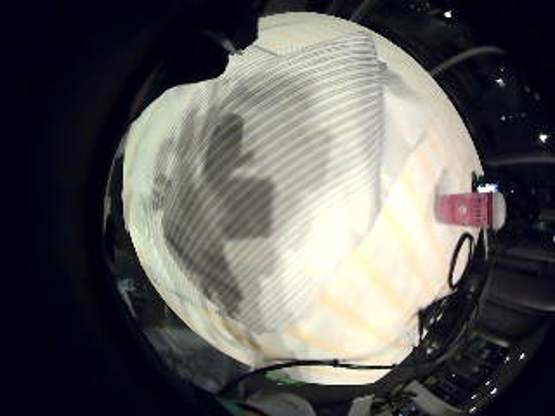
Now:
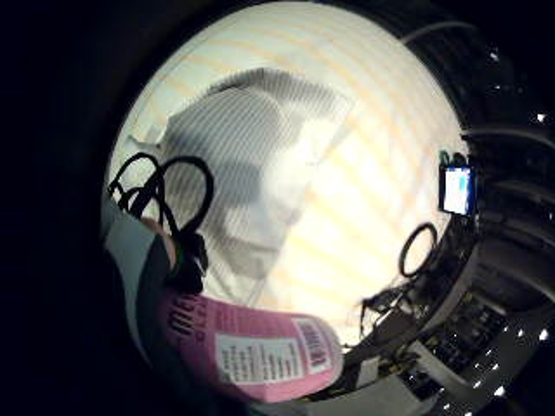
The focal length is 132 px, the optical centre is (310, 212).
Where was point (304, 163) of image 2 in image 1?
[408, 146]
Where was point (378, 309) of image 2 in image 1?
[429, 322]
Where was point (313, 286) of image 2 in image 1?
[390, 288]
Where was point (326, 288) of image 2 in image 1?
[400, 292]
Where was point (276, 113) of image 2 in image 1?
[389, 101]
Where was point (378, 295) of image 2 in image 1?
[430, 306]
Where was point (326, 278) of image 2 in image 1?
[405, 277]
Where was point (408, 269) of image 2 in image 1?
[454, 278]
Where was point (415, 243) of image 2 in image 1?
[460, 251]
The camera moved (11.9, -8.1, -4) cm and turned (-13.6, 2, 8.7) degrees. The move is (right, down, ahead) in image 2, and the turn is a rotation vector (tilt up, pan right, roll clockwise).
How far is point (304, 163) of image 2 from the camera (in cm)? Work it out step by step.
Match in image 1: (408, 146)
Lens distortion: too large to triangulate
Depth by eye ≈ 15.5 cm
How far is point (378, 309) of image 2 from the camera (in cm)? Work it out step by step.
Match in image 1: (429, 322)
Lens distortion: too large to triangulate
Depth by eye ≈ 25.3 cm
